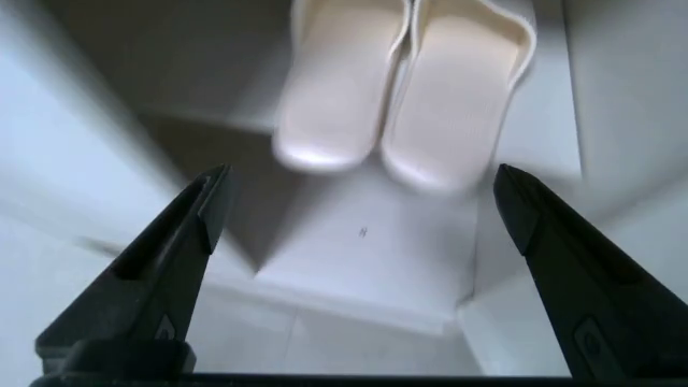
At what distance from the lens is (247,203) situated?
50.8cm

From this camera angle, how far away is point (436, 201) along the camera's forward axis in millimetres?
480

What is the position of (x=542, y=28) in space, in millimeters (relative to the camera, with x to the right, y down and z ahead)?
(173, -143, 302)

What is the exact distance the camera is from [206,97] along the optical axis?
11.78 inches

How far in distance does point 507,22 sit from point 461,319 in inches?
12.18

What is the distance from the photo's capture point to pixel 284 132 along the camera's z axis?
269 millimetres

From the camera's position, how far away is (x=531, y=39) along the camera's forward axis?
0.906 ft

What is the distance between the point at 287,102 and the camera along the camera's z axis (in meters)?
0.286

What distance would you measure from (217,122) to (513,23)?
0.839 ft

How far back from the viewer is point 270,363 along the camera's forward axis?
0.534 metres

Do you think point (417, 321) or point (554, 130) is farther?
point (417, 321)

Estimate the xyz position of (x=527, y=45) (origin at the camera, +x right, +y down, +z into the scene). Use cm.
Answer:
(14.7, -11.8, 27.9)

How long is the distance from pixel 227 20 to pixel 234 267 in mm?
304

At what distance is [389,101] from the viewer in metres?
0.289

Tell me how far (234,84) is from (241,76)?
10 millimetres

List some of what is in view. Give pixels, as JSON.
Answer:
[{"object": "slippers", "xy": [403, 97]}]

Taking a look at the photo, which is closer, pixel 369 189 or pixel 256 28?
pixel 256 28
